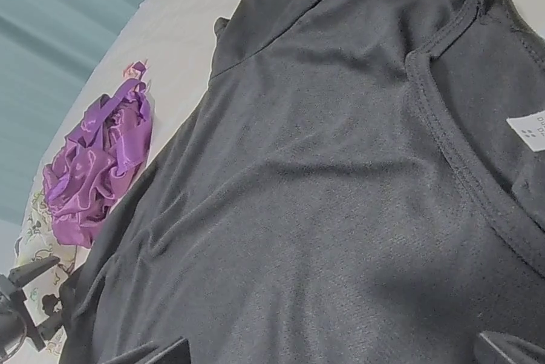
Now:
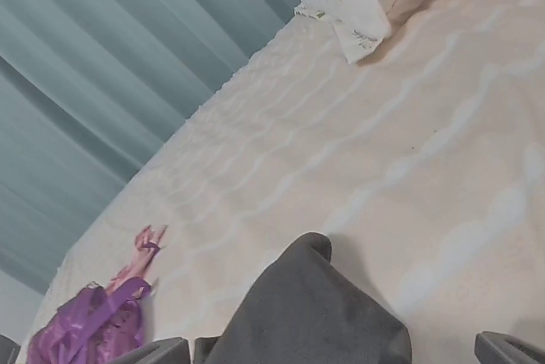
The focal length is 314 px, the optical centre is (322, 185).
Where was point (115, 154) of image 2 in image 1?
[73, 58]
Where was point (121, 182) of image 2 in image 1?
[82, 84]
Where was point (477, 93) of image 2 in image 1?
out of view
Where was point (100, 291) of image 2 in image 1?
[105, 96]
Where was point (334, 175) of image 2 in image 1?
out of view
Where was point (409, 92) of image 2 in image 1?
out of view
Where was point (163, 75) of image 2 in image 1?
out of view
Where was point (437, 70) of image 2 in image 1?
out of view
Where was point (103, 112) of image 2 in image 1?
[56, 19]
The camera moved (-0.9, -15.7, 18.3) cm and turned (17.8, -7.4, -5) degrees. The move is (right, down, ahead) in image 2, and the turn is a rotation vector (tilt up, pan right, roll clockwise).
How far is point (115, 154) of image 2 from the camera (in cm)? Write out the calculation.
Match in image 1: (73, 58)
Lens distortion: too large to triangulate
Estimated depth ≈ 146.4 cm
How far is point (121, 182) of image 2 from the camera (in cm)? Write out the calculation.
Match in image 1: (82, 84)
Lens distortion: too large to triangulate
Estimated depth ≈ 155.2 cm
